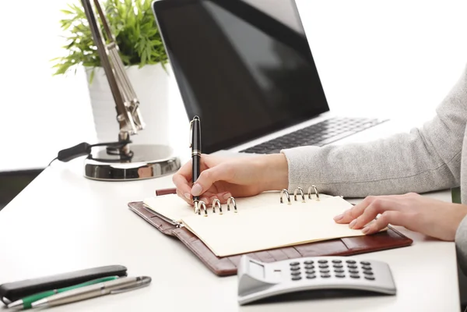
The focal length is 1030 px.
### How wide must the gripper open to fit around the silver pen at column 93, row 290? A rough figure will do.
1 cm

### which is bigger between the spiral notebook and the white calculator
the spiral notebook

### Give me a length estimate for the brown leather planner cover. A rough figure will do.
26 cm

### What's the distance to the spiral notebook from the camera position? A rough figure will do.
104 cm

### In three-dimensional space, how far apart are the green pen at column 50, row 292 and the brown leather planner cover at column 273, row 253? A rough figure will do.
21 cm

